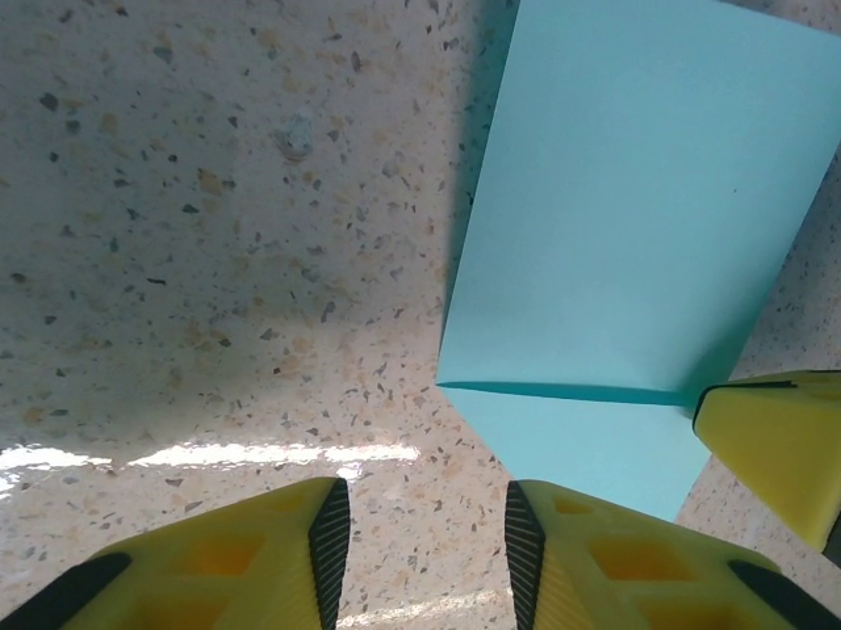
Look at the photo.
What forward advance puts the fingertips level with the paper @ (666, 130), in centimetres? I'd say 7.2 cm.
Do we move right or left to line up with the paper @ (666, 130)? Right!
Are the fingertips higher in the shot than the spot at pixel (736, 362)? No.
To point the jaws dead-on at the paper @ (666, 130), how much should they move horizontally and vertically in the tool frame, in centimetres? Shift 6.1 cm right and 5.6 cm up.
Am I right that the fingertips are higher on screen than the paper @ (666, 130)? No.
